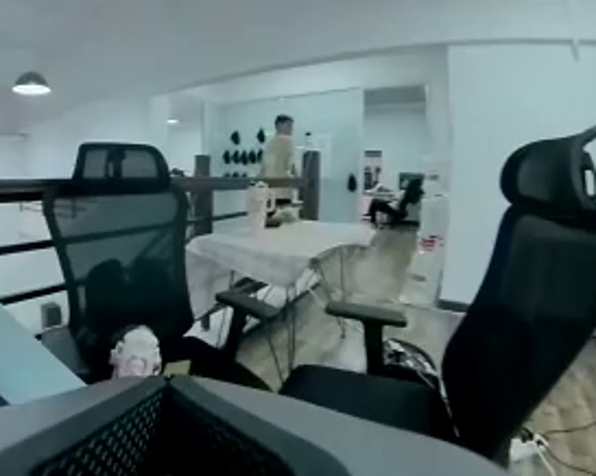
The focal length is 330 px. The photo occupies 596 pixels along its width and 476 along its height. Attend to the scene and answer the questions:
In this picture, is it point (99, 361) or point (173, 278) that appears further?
point (173, 278)

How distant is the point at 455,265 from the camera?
285.2 cm

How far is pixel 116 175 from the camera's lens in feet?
3.124

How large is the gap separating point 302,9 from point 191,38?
1.340m

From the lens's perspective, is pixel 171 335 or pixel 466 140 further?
pixel 466 140

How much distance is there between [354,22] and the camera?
2.688 metres

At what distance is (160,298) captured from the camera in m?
1.037

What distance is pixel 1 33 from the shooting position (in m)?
2.813

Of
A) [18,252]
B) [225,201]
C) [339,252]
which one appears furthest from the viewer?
[225,201]

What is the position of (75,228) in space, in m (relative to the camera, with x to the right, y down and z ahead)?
(-0.673, -0.023, 0.853)

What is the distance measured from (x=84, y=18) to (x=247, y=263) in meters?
4.522

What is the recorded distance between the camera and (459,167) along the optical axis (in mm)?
2736

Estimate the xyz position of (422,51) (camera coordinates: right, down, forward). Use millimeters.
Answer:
(1155, -1540, 2709)

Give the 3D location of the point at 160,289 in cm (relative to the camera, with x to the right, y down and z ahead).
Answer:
(-45.2, 18.1, 104.1)

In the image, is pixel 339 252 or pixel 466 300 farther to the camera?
pixel 466 300

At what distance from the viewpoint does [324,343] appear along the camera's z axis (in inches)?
84.17

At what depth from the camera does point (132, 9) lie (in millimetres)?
3446

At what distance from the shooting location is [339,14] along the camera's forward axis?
2.718 metres

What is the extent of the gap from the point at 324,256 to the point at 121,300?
0.775 m

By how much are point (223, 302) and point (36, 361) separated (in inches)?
26.63

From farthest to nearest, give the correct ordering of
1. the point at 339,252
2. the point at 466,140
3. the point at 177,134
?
the point at 177,134, the point at 466,140, the point at 339,252

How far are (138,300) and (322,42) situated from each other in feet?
9.224

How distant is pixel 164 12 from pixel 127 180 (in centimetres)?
364.0
